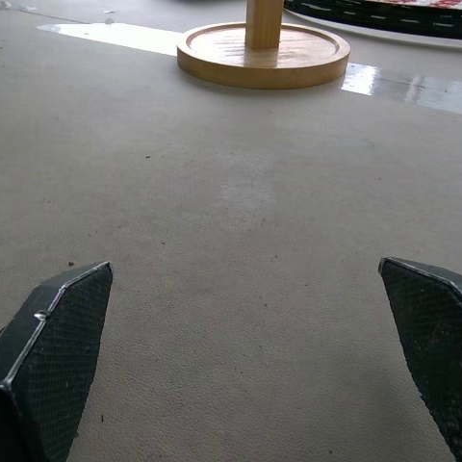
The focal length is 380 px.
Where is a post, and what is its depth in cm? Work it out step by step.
Location: (263, 36)
Opposite edges: (247, 23), (280, 25)
Apparent span = sqrt((280 - 247)**2 + (25 - 23)**2) = 33 px
Actual span ~ 2.4 cm
Depth = focal length * actual span / apparent span = 380 * 2.4 / 33 = 27.6 cm
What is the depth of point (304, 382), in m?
0.097
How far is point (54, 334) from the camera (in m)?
0.068
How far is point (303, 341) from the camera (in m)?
0.106
